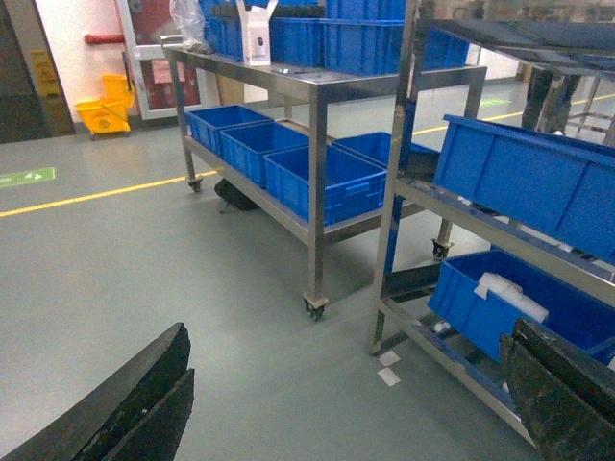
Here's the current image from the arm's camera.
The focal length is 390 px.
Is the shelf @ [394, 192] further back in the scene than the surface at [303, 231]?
No
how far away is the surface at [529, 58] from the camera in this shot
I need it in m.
1.056 meters
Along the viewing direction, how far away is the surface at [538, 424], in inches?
3.5 inches
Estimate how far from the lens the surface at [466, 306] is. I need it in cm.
109.1 centimeters
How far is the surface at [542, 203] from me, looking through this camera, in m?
0.771 meters
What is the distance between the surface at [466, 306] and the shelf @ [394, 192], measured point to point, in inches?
15.2 inches
